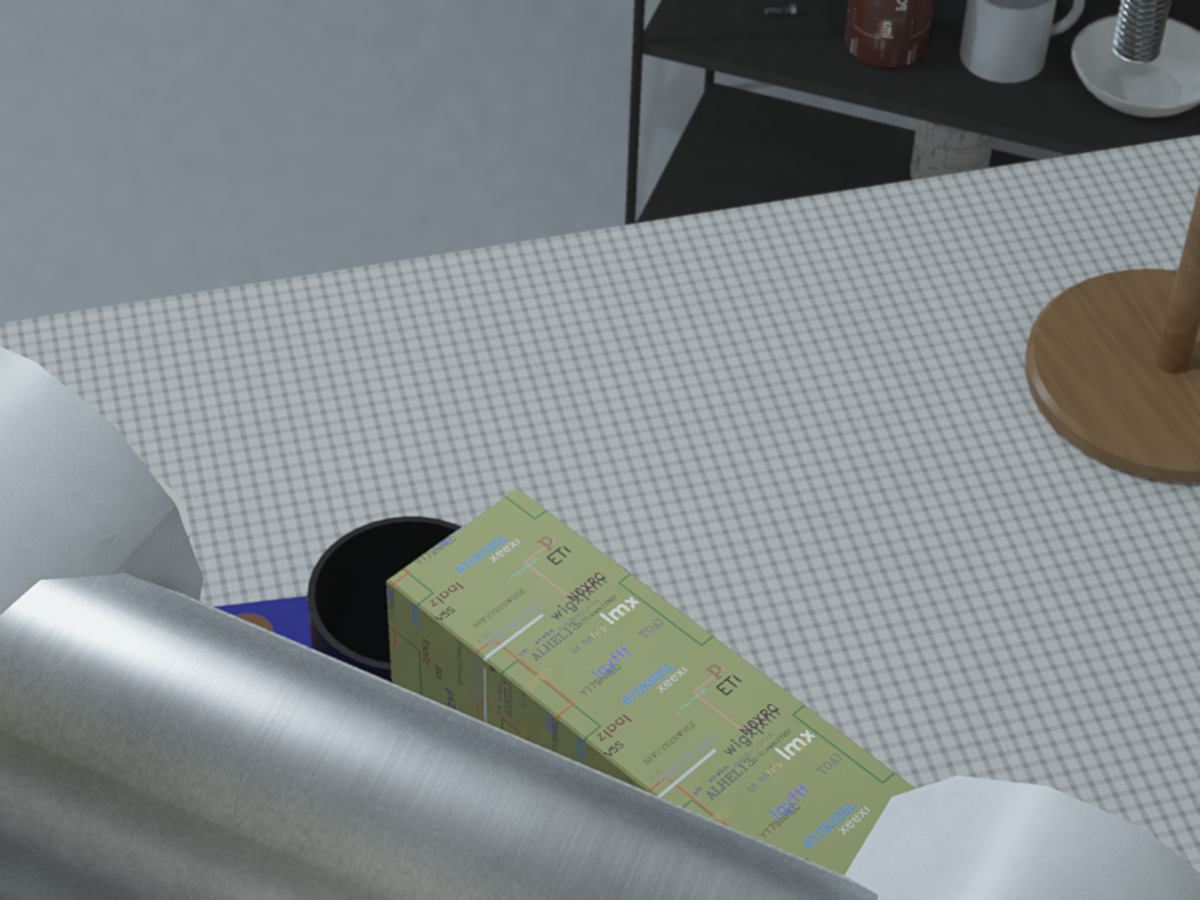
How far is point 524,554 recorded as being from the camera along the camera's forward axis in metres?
0.84

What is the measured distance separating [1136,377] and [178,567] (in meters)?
0.77

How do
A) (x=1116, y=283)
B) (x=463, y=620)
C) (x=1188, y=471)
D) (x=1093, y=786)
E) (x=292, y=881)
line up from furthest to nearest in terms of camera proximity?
(x=1116, y=283) > (x=1188, y=471) > (x=1093, y=786) > (x=463, y=620) > (x=292, y=881)

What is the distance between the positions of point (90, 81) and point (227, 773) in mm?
2309

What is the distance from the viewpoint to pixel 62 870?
1.939 feet

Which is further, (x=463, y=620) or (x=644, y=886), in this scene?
(x=463, y=620)

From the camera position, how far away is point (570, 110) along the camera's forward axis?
2.78 metres

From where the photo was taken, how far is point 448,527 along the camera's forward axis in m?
1.11

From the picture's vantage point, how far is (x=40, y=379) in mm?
622

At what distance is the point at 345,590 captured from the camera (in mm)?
1124

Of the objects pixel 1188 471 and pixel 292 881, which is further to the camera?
pixel 1188 471

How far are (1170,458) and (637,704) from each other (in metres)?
0.55

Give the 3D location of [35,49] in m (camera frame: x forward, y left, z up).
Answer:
(2.833, 0.611, 0.433)

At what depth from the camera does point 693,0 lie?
2.50 m

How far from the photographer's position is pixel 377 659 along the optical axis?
3.847ft

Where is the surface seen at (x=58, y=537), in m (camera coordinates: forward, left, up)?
(0.609, 0.126, -0.020)

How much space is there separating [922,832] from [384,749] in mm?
128

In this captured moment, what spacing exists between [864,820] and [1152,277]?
65.7 cm

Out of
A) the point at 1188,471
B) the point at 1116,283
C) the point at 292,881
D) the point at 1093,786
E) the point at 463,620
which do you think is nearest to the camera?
the point at 292,881

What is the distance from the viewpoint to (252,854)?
0.58m

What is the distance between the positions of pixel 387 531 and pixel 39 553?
1.678 feet

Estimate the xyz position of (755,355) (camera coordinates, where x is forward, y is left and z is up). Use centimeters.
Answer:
(133.9, -8.0, 4.8)
